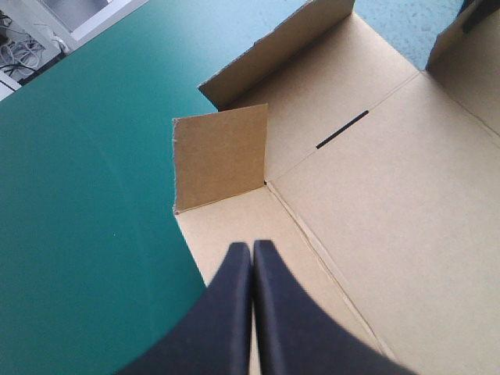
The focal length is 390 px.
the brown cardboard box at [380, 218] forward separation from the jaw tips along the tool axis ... 0.193 metres
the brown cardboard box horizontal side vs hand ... right
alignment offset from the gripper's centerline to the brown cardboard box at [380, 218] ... right 0.115 metres; down 0.086 metres
